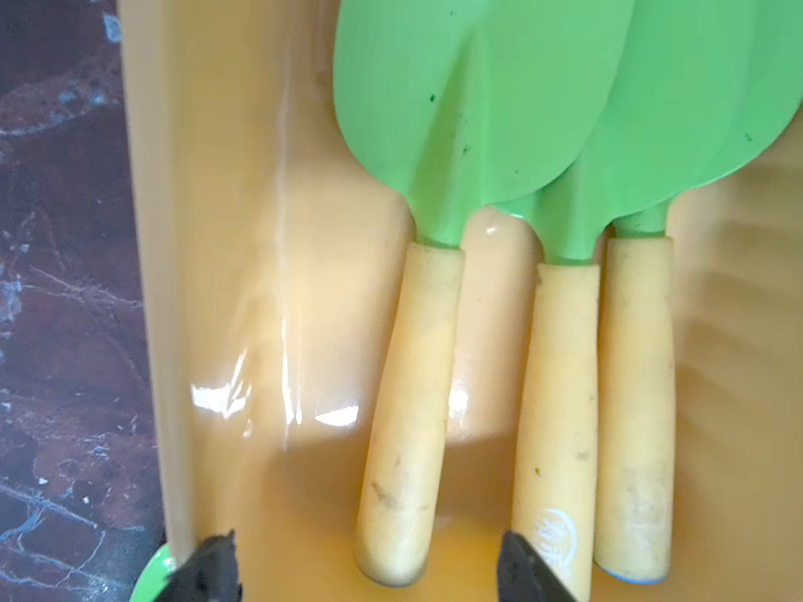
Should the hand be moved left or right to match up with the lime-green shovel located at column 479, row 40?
Right
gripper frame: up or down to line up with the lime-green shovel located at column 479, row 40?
Up
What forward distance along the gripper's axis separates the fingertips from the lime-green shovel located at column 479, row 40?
2.4 in
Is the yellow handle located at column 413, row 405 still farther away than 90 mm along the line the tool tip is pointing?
No
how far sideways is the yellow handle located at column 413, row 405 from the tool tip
0.6 in to the right
